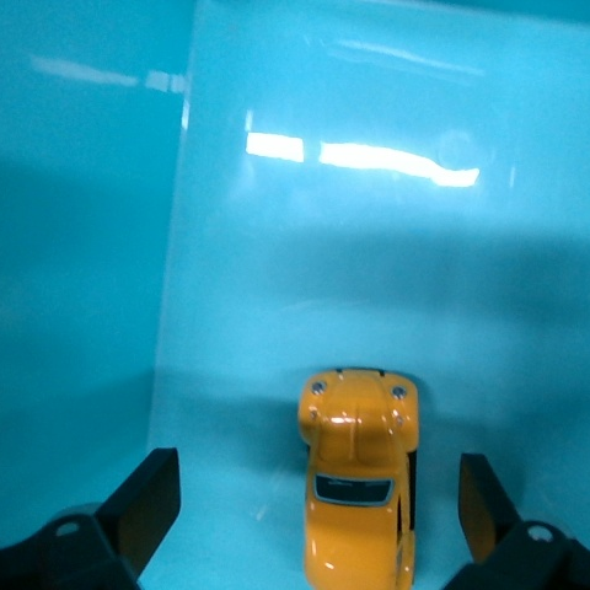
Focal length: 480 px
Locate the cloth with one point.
Not in frame.
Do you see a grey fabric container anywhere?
No.
Does this frame include the car?
Yes.
